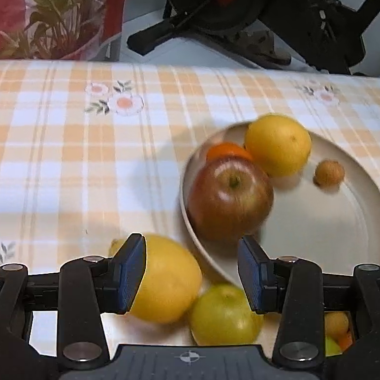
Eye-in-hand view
Tell me the distance from the camera to the cream plate near (336, 226). Measure in metres. Round it. Leave out the unit.

0.32

Tell me the distance from the camera to the yellow citrus near (278, 145). Measure in metres. Round it. Leave out the unit.

0.30

Tell me the distance from the camera to the spot at pixel (9, 284). Measure in metres. Round it. Leave out the unit.

0.09

